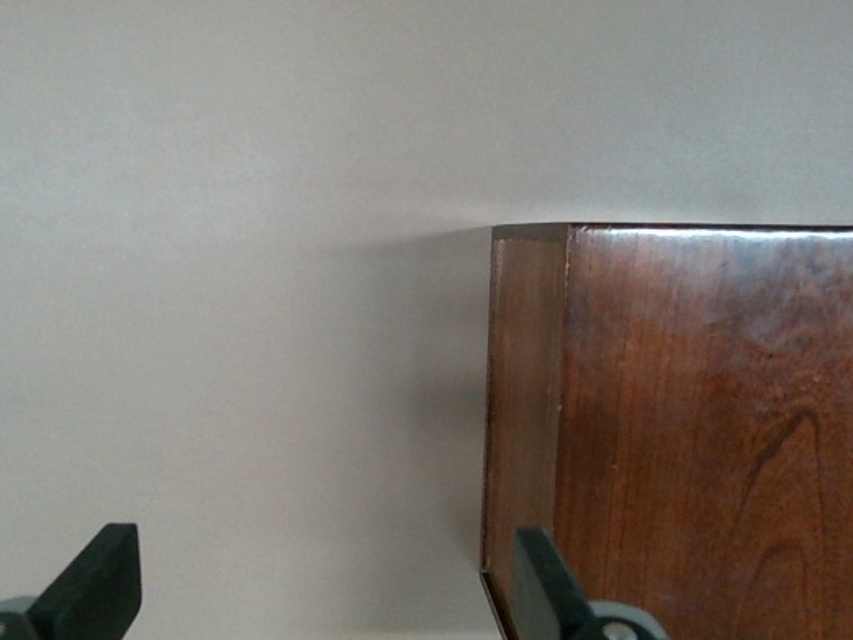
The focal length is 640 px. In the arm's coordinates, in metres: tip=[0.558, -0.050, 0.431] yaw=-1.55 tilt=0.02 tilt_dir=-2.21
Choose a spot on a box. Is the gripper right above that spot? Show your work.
Box: at (704, 444)
Going straight down, the gripper lands at: (348, 341)
Gap right in the picture: about 0.227 m
Gap up in the picture: about -0.042 m
Picture right, in the arm's axes = (cos(yaw), sin(yaw)) = (cos(-1.55), sin(-1.55)) = (0.021, -1.000)
Picture up, in the arm's axes = (-sin(yaw), cos(yaw)) = (1.000, 0.021)
Move = gap right * picture right + gap up * picture up = 0.227 * (0.021, -1.000) + (-0.042) * (1.000, 0.021) = (-0.037, -0.228) m
Goal = tip + move = (0.558, -0.050) + (-0.037, -0.228) = (0.521, -0.278) m
Distance to move = sqrt((-0.037)^2 + (-0.228)^2) = 0.231 m
Lined up (within 0.02 m)? 0.231 >= 0.02, so no
